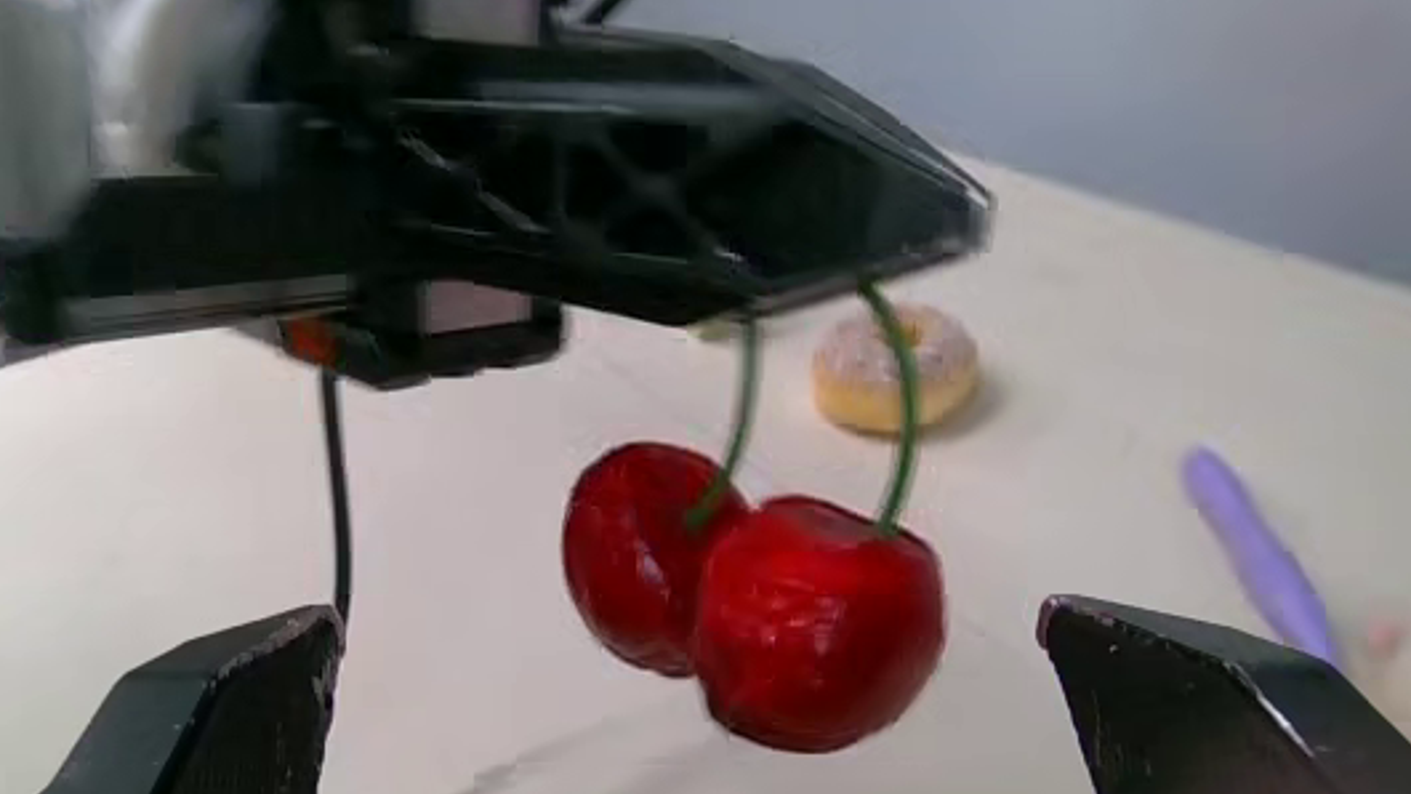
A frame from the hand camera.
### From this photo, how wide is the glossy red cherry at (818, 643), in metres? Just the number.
0.025

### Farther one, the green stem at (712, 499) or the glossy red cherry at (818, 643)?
green stem

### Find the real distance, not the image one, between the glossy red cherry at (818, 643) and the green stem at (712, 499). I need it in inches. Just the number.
1.3

